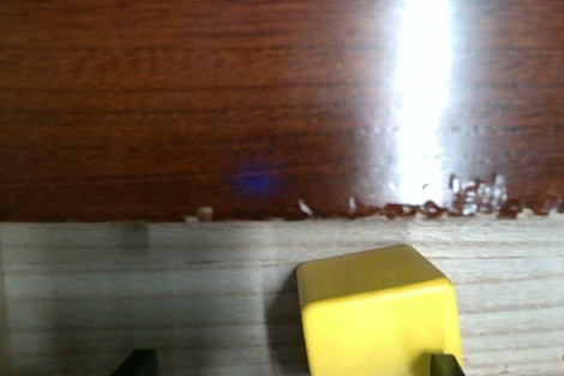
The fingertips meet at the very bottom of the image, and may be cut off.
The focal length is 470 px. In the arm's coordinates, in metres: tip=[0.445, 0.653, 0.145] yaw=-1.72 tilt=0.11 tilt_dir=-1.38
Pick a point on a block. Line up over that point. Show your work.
Block: pixel (381, 344)
Spot straight below the gripper: (295, 332)
Gap right in the image ≈ 0.025 m
Gap up in the image ≈ 0.014 m (measured in the arm's xy plane; from this camera angle, the point appears below the landing spot)
Image right, in the arm's axes = (cos(yaw), sin(yaw)) = (cos(-1.72), sin(-1.72)) = (-0.149, -0.989)
Image up, in the arm's axes = (-sin(yaw), cos(yaw)) = (0.989, -0.149)
Move = gap right * image right + gap up * image up = 0.025 * (-0.149, -0.989) + 0.014 * (0.989, -0.149) = (0.010, -0.027) m
New position = tip + move = (0.445, 0.653) + (0.010, -0.027) = (0.455, 0.626) m
Distance to move = sqrt(0.010^2 + (-0.027)^2) = 0.029 m
Lined up before the move (within 0.02 m)? 0.029 >= 0.02, so no
